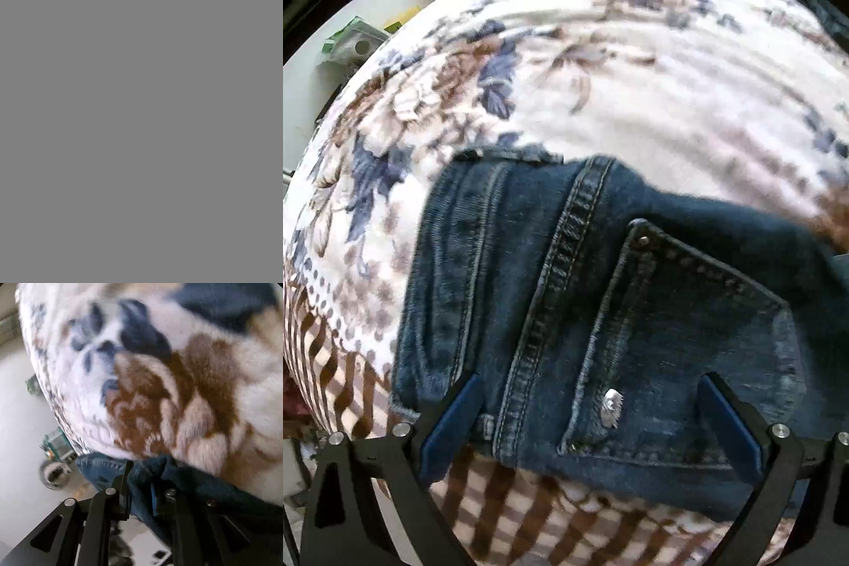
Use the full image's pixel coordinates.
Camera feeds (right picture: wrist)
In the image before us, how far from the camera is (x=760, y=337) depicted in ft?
0.335

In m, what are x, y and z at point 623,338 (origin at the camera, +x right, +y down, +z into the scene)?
(0.024, 0.024, 0.108)

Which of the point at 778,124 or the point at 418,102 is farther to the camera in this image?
the point at 418,102

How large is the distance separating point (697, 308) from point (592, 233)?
0.182ft

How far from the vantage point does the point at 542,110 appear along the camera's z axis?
0.174m

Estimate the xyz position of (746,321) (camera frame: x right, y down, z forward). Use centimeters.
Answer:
(8.5, 1.7, 10.4)

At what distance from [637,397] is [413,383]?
0.355ft

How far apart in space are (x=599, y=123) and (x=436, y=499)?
0.299m

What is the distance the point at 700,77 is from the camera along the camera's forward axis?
0.521 feet

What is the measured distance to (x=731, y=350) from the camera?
0.103m

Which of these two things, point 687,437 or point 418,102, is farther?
point 418,102

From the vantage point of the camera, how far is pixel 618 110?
166mm

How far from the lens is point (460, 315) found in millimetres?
111

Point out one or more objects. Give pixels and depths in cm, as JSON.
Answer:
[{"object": "back pocket", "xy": [677, 348], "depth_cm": 10.5}, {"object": "floral blanket", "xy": [628, 86], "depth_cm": 16.8}, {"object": "pants", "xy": [628, 313], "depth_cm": 10.7}]

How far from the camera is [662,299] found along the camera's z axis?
10.7cm

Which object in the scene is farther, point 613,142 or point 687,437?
point 613,142

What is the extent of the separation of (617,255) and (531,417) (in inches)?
3.01

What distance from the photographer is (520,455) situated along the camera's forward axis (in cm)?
10.0
